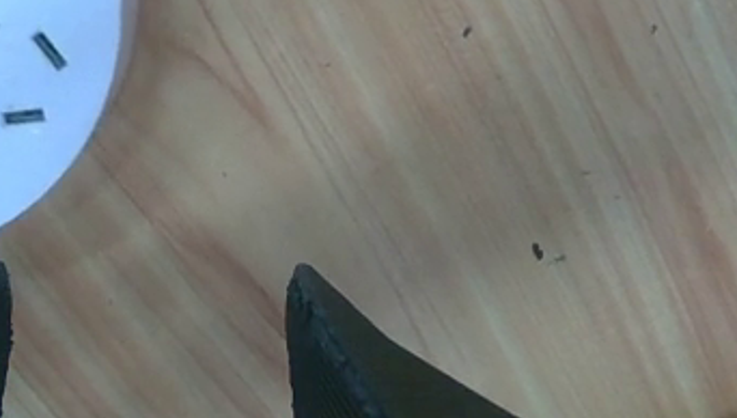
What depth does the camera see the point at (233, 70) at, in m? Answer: 0.197 m
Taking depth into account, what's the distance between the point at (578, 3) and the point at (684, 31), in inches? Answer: 0.9 in
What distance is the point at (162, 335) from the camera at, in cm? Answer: 21.5 cm
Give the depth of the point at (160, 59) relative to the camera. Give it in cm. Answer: 19.4 cm
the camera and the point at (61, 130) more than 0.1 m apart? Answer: Yes
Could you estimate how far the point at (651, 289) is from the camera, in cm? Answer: 22.9 cm
